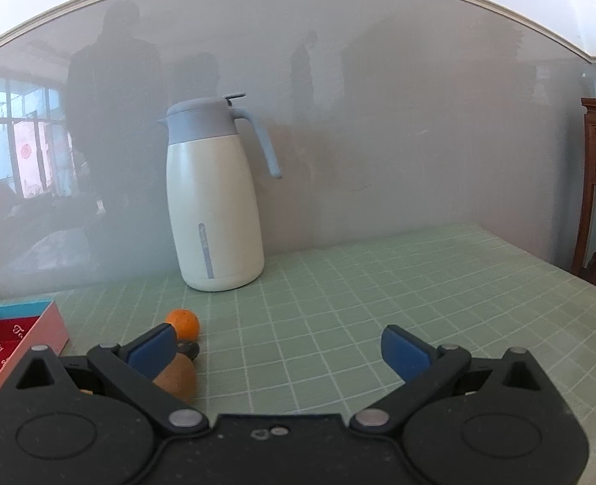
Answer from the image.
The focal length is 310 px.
the spot at pixel <334, 444> observed depth = 1.9 inches
range offset the spot at pixel <369, 284> behind the spot at pixel <498, 311> = 4.0 inches
depth reading for the spot at pixel <38, 197> = 16.7 inches
range to the spot at pixel <12, 233> = 16.7 inches
the spot at pixel <21, 127> observed depth = 15.0 inches
line length the spot at pixel <38, 197> to the spot at pixel <12, 233> = 4.0 inches
